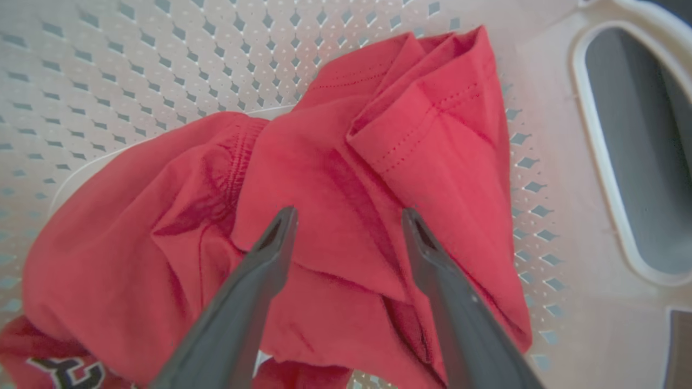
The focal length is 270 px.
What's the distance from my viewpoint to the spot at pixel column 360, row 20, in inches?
5.3 inches.
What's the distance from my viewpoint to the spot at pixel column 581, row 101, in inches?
3.9 inches.
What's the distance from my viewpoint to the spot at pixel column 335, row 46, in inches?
5.9 inches.
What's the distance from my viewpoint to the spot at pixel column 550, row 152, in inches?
4.5 inches.
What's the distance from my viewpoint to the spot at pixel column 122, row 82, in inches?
4.8 inches.
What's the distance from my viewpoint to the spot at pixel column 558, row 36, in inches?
3.8 inches.
